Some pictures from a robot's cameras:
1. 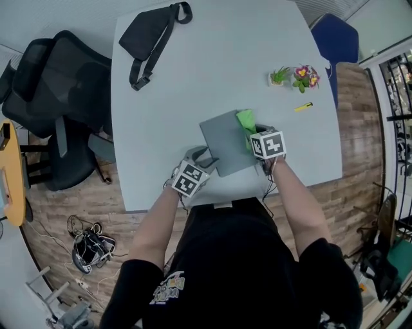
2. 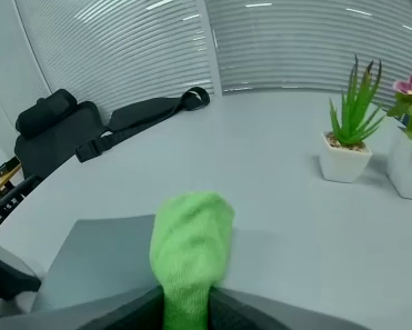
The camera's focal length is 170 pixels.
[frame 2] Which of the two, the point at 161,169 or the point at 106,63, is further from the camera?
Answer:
point at 106,63
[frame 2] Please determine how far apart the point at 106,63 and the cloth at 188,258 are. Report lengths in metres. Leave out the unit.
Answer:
0.995
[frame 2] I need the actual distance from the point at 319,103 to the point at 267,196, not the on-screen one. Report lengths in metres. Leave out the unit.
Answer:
0.451
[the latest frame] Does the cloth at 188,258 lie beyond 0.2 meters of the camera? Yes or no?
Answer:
No
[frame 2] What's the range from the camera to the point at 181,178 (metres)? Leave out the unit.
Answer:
0.234
